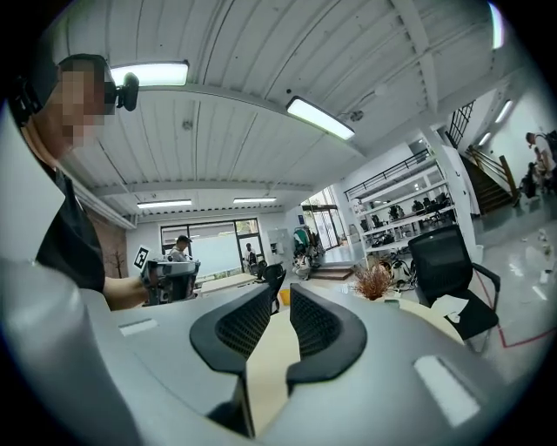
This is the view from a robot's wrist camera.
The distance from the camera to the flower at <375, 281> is 18.8 inches.
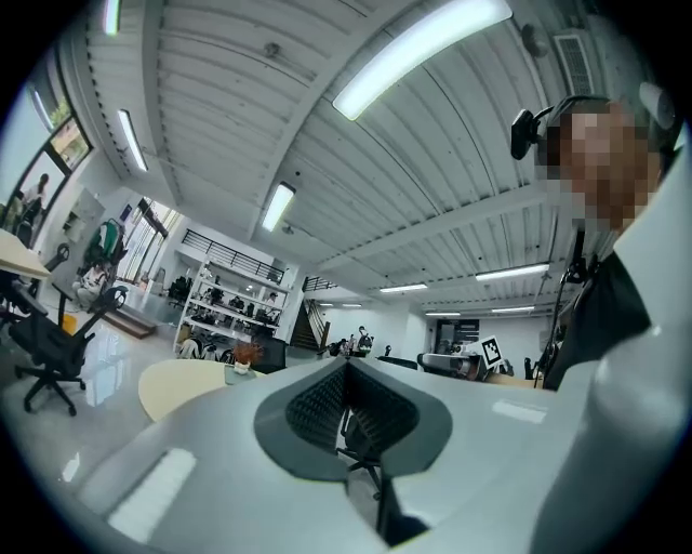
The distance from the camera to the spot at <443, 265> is 116.1 inches.
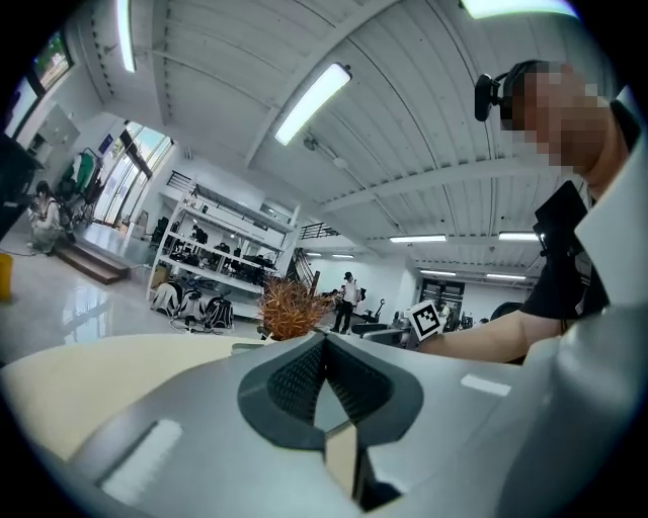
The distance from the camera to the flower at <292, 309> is 13.7 inches.
